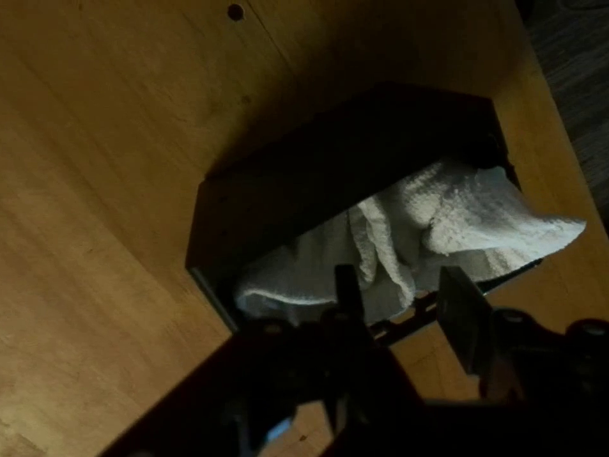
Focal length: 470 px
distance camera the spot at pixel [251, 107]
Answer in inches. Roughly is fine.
12 inches
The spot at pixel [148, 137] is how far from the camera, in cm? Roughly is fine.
29 centimeters
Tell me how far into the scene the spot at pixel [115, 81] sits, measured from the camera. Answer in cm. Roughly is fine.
28 centimeters
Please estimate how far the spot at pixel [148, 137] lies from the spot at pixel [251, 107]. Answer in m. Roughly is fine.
0.07 meters
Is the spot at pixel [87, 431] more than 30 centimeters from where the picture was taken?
yep
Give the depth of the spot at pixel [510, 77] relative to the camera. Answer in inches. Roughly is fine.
12 inches
